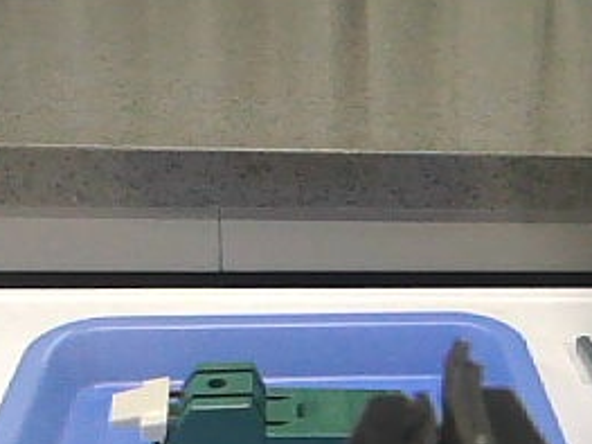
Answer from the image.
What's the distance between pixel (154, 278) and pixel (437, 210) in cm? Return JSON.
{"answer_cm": 19.0}
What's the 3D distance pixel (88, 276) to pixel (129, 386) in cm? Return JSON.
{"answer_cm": 14.6}
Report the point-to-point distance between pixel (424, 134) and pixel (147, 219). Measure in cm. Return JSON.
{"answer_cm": 18.7}
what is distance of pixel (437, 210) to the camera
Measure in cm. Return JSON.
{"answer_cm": 71.1}
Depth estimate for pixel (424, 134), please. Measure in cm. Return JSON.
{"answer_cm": 72.7}
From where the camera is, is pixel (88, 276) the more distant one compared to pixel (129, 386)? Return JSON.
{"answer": true}
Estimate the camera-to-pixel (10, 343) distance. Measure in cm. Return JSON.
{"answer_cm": 66.0}
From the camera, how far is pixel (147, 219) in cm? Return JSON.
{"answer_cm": 71.6}
